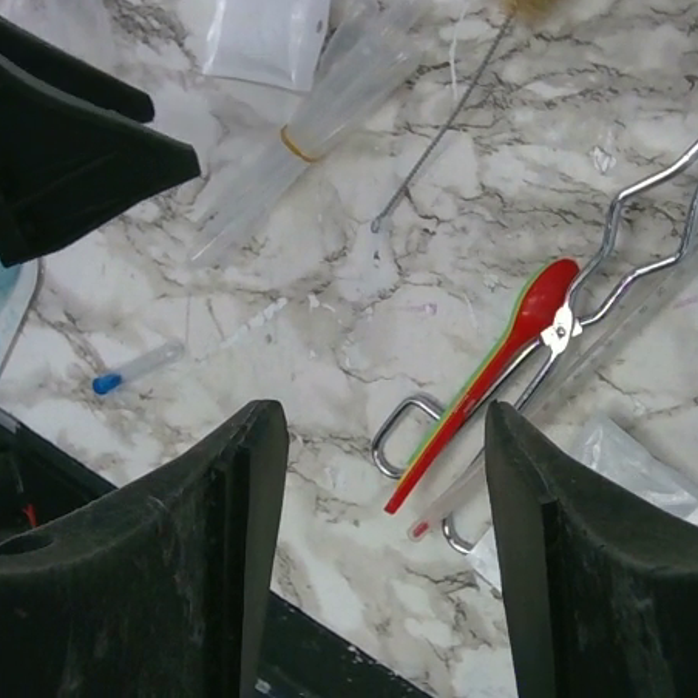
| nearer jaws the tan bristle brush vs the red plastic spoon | The red plastic spoon. |
